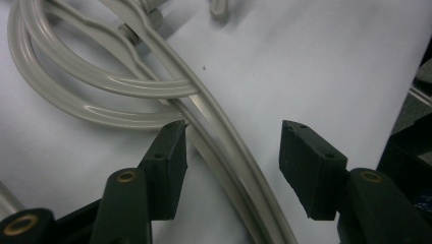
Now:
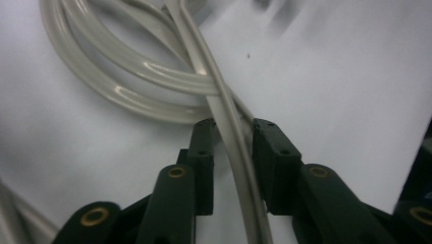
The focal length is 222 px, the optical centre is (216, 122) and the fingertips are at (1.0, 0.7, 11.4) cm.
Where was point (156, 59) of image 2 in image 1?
[119, 73]
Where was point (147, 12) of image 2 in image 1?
[104, 32]
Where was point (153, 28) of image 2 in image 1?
[110, 47]
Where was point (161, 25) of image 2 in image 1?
[117, 43]
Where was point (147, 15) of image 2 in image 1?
[104, 35]
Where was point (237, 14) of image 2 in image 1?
[194, 31]
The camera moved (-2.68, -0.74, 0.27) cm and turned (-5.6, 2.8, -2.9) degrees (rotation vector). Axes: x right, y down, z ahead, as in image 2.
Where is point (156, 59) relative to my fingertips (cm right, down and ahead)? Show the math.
Match in image 1: (119, 73)
Lens distortion: small
With the camera's turn undone = (119, 73) rotated by (5.6, -2.8, 2.9) degrees = (106, 43)
Disparity in x = 106 - 156 = -50 px
Pixels from centre = 106 - 216 = -110 px
Depth = (focal length · move right - pixels from centre · move ahead) / disparity = (222 · (-2.68) - (-110) · 0.27) / (-50) = (-594.96 - (-29.7)) / (-50) = -565.26 / (-50) = 11.3 cm
Right of the camera = (x - centre x) · depth / focal length = (156 - 216) · 11.3 / 222 = -3.1 cm
Down from the camera = (y - centre y) · depth / focal length = (59 - 122) · 11.3 / 222 = -3.2 cm
Offset = (right, down, depth) - fingertips = (-3.1, -3.2, 11.3) - (1.0, 0.7, 11.4) = (-4.1, -3.9, -0.1) cm
Between the fingers? no
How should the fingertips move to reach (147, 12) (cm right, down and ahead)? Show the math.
Match in image 1: (104, 32)
Lens distortion: small
With the camera's turn undone = (104, 32) rotated by (5.6, -2.8, 2.9) degrees = (90, -4)
Disparity in x = 90 - 147 = -57 px
Pixels from centre = 90 - 216 = -126 px
Depth = (focal length · move right - pixels from centre · move ahead) / disparity = (222 · (-2.68) - (-126) · 0.27) / (-57) = (-594.96 - (-34.02)) / (-57) = -560.94 / (-57) = 9.8 cm
Right of the camera = (x - centre x) · depth / focal length = (147 - 216) · 9.8 / 222 = -3.0 cm
Down from the camera = (y - centre y) · depth / focal length = (12 - 122) · 9.8 / 222 = -4.9 cm
Offset = (right, down, depth) - fingertips = (-3.0, -4.9, 9.8) - (1.0, 0.7, 11.4) = (-4.0, -5.6, -1.6) cm
Between the fingers? no
